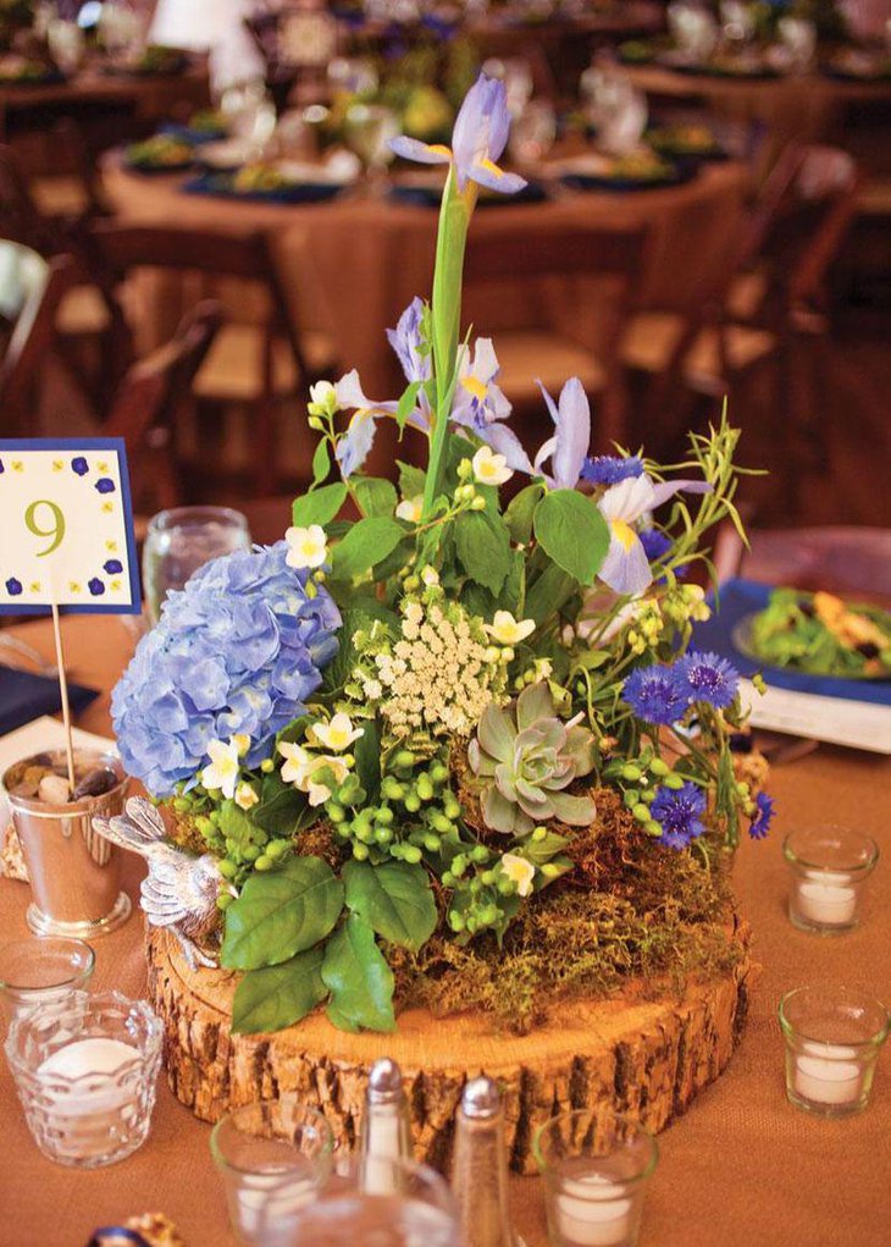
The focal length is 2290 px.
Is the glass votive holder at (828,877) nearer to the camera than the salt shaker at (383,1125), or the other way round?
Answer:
the salt shaker
